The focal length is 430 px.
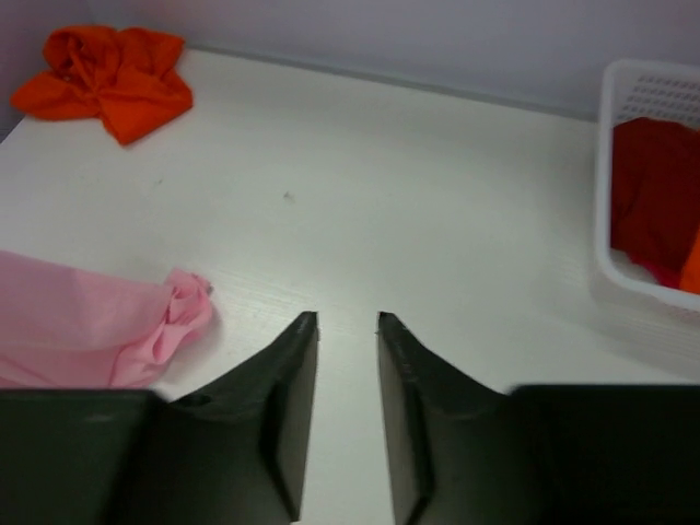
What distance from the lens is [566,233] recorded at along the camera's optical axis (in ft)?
1.822

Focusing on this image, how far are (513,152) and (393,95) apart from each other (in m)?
0.209

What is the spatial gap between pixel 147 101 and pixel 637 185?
26.76 inches

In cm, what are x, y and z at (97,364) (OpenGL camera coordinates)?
(-26.1, -10.9, -45.0)

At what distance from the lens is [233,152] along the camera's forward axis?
64.1 cm

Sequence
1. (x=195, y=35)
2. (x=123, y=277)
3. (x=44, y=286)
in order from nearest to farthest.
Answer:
(x=44, y=286), (x=123, y=277), (x=195, y=35)

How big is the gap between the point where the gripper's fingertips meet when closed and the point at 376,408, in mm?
343

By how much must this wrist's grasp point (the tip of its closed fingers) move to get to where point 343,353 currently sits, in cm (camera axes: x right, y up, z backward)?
(-0.3, -8.5, -34.2)

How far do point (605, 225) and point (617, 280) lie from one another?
0.061m

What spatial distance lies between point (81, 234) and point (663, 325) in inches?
29.16

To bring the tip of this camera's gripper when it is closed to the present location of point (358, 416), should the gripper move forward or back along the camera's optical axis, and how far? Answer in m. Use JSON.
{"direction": "forward", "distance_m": 0.309}

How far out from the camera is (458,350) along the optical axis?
19.17 inches

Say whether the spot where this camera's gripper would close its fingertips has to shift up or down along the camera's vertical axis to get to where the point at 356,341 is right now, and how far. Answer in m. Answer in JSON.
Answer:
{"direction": "down", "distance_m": 0.072}

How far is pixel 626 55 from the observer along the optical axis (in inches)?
22.90

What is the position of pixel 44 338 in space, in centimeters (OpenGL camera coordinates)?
(-27.8, -7.2, -39.3)

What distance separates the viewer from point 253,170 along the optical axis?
2.050ft

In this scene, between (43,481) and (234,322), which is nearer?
(43,481)

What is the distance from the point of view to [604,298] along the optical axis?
510mm

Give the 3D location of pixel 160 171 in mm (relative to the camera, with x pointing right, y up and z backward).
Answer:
(-273, 132, -630)

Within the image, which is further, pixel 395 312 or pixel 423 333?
pixel 395 312

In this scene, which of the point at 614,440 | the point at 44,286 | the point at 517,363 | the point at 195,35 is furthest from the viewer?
the point at 195,35

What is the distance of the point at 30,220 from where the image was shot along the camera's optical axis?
0.597m

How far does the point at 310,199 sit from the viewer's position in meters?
0.595

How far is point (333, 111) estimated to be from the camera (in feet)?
2.217

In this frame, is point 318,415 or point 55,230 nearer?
point 318,415

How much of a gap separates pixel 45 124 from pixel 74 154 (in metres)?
0.098

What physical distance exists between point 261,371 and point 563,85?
27.99 inches
